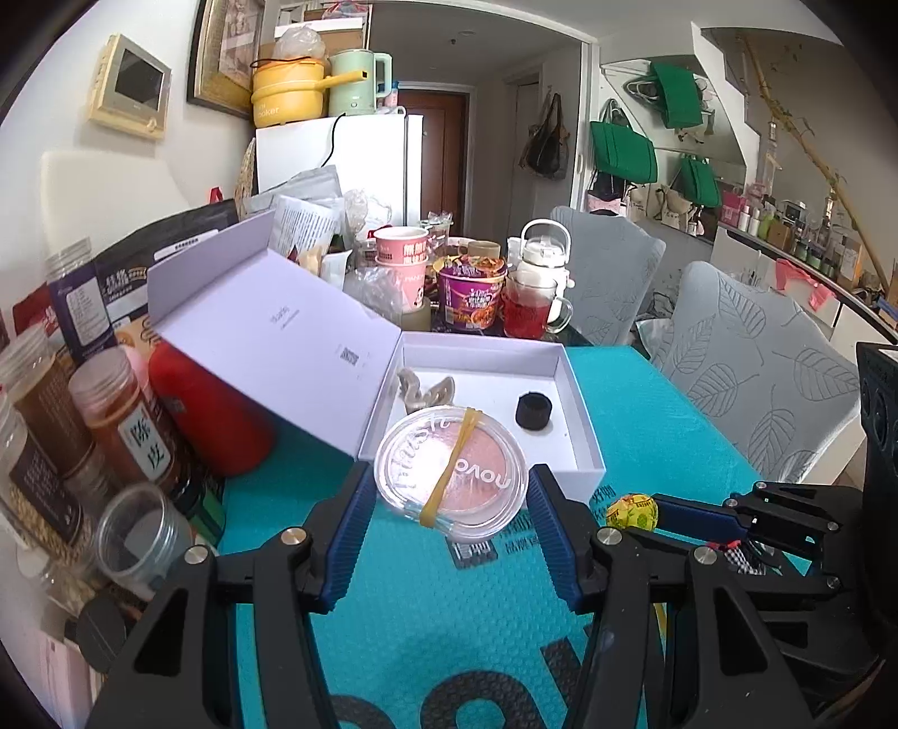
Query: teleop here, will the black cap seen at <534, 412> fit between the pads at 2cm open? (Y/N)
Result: N
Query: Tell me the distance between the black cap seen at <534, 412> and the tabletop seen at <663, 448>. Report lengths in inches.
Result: Looks like 7.1in.
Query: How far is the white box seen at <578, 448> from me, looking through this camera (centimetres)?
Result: 34.9cm.
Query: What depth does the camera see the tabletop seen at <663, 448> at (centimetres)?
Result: It's about 36.5cm away.
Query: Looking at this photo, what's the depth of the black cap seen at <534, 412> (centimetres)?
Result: Around 37.9cm.
